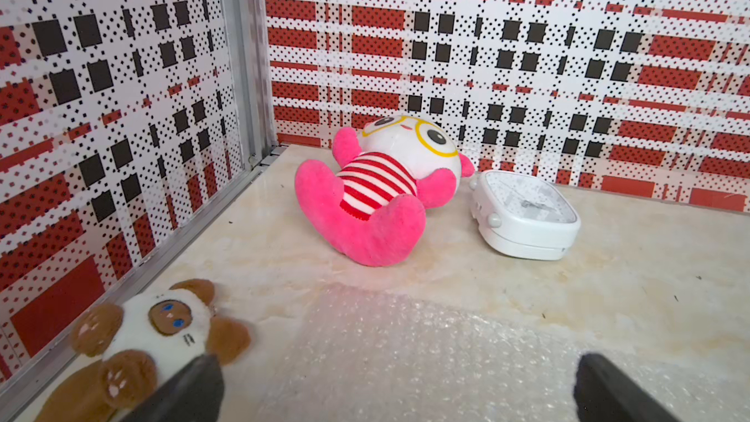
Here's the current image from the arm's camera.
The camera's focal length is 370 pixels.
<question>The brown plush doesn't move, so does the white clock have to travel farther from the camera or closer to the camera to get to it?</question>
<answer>closer</answer>
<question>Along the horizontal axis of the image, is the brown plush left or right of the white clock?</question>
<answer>left</answer>
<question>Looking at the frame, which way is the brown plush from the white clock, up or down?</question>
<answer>down</answer>
